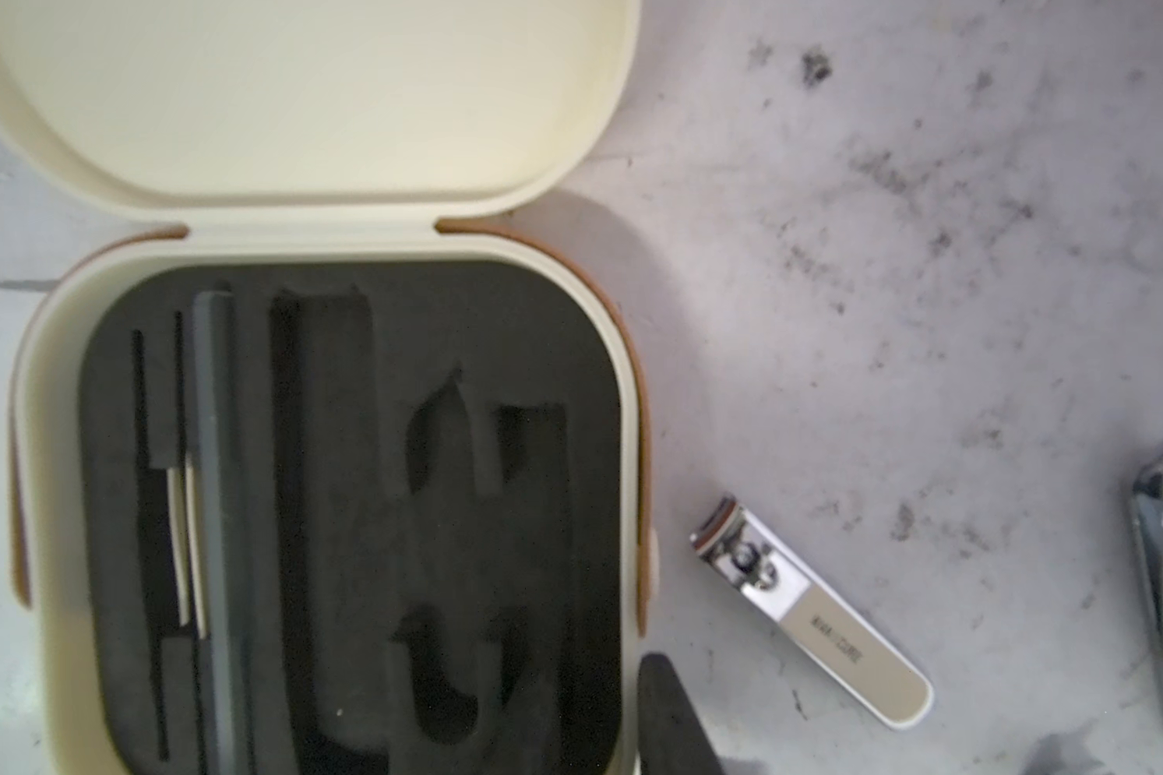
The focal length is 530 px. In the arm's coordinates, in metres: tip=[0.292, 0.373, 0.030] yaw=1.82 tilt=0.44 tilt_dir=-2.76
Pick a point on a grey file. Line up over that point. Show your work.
Grey file: pixel (223, 539)
Going straight down, the gripper lands at: (596, 690)
Gap right in the image: about -0.067 m
Gap up in the image: about 0.025 m
Image right, in the arm's axes = (cos(yaw), sin(yaw)) = (cos(1.82), sin(1.82)) = (-0.247, 0.969)
Image up, in the arm's axes = (-sin(yaw), cos(yaw)) = (-0.969, -0.247)
Move = gap right * image right + gap up * image up = -0.067 * (-0.247, 0.969) + 0.025 * (-0.969, -0.247) = (-0.008, -0.071) m
Goal = tip + move = (0.292, 0.373) + (-0.008, -0.071) = (0.284, 0.302) m
Distance to move = sqrt((-0.008)^2 + (-0.071)^2) = 0.071 m
Lined up before the move (within 0.02 m)? 0.071 >= 0.02, so no
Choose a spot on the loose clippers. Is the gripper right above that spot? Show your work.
Loose clippers: pixel (817, 621)
Going straight down, the gripper lands at: (596, 690)
Gap right in the image: about 0.040 m
Gap up in the image: about 0.011 m
Image right, in the arm's axes = (cos(yaw), sin(yaw)) = (cos(1.82), sin(1.82)) = (-0.247, 0.969)
Image up, in the arm's axes = (-sin(yaw), cos(yaw)) = (-0.969, -0.247)
Move = gap right * image right + gap up * image up = 0.040 * (-0.247, 0.969) + 0.011 * (-0.969, -0.247) = (-0.021, 0.036) m
Goal = tip + move = (0.292, 0.373) + (-0.021, 0.036) = (0.271, 0.409) m
Distance to move = sqrt((-0.021)^2 + 0.036^2) = 0.042 m
Lined up (within 0.02 m)? 0.042 >= 0.02, so no
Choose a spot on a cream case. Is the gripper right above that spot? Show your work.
Cream case: pixel (48, 419)
Going straight down, the gripper lands at: (596, 690)
Gap right in the image: about -0.094 m
Gap up in the image: about 0.045 m
Image right, in the arm's axes = (cos(yaw), sin(yaw)) = (cos(1.82), sin(1.82)) = (-0.247, 0.969)
Image up, in the arm's axes = (-sin(yaw), cos(yaw)) = (-0.969, -0.247)
Move = gap right * image right + gap up * image up = -0.094 * (-0.247, 0.969) + 0.045 * (-0.969, -0.247) = (-0.020, -0.102) m
Goal = tip + move = (0.292, 0.373) + (-0.020, -0.102) = (0.272, 0.271) m
Distance to move = sqrt((-0.020)^2 + (-0.102)^2) = 0.104 m
Lined up (within 0.02 m)? 0.104 >= 0.02, so no
